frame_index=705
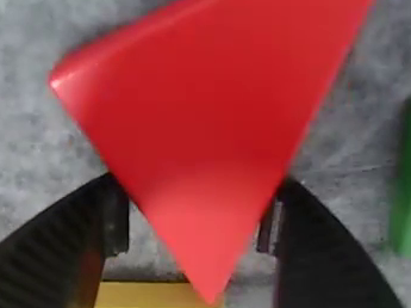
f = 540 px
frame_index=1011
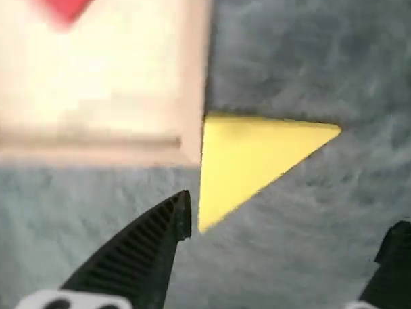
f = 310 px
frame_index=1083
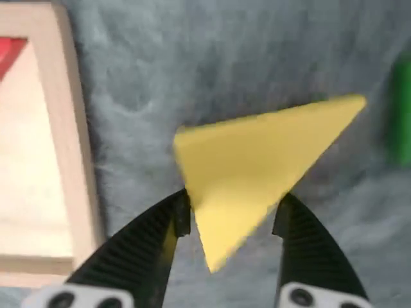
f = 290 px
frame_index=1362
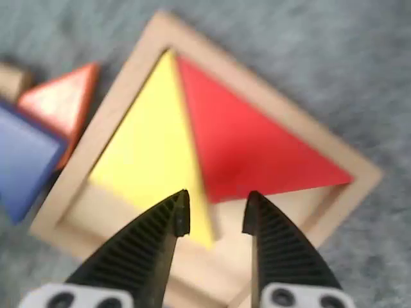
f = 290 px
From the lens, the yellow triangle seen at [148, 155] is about 14.2 cm away.
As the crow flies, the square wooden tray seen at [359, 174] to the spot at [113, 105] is 12.1 cm.
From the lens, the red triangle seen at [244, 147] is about 14.2 cm away.
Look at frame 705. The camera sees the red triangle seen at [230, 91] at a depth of 9.8 cm.
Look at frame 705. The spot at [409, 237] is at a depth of 12.1 cm.
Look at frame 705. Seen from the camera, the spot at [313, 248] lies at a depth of 10.1 cm.
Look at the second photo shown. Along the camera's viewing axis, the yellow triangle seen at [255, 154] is 16.4 cm out.
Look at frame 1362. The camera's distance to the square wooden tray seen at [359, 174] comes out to 14.1 cm.
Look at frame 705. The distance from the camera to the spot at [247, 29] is 9.1 cm.
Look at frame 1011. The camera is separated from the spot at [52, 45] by 14.7 cm.
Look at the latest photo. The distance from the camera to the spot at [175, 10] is 13.1 cm.
